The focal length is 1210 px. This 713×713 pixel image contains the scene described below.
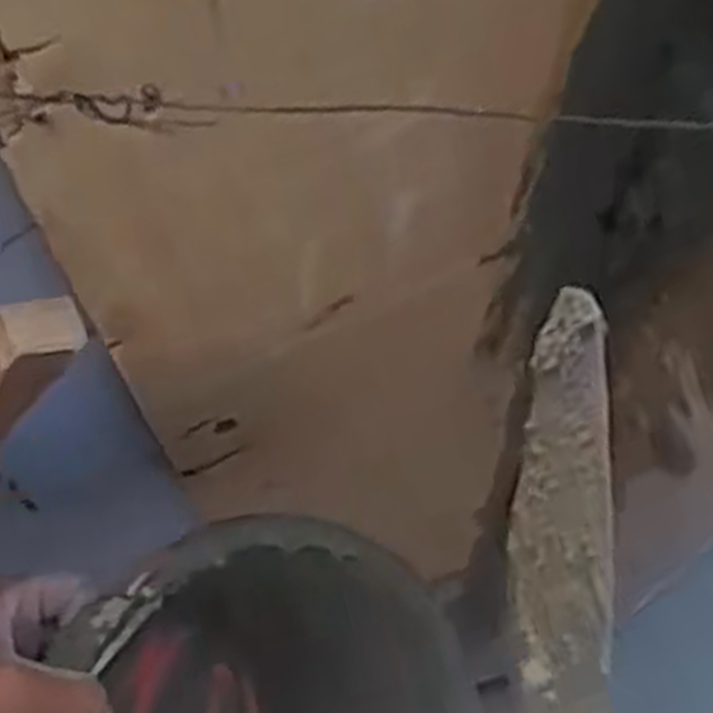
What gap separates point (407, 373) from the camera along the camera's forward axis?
2.329 feet

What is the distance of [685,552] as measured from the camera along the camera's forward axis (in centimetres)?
82.5

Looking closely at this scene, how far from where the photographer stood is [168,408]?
63.5 centimetres

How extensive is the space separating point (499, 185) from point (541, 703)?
30.8cm

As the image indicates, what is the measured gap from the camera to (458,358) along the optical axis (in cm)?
71.8

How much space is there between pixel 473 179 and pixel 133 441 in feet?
0.886

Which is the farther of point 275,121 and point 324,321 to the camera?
point 324,321

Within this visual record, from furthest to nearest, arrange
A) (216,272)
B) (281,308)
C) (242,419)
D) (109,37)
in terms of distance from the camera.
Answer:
(242,419) > (281,308) > (216,272) > (109,37)

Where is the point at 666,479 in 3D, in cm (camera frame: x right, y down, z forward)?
(20.4, 8.1, 79.1)

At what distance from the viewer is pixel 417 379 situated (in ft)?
2.362

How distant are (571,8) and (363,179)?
4.22 inches

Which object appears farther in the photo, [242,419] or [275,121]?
[242,419]

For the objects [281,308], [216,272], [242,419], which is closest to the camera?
[216,272]

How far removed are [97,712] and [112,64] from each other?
26.5 cm

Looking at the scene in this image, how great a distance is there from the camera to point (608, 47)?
0.520 m

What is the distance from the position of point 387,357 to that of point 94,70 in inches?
12.70

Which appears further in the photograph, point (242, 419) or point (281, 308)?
point (242, 419)

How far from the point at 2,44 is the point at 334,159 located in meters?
0.156

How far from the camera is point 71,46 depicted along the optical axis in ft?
1.252

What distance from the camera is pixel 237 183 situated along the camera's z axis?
1.567 ft

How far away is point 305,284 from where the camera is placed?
1.896 ft

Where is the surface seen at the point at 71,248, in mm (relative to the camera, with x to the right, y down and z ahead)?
(-111, -42, 477)

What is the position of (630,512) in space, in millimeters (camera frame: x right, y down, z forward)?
(188, 108, 823)
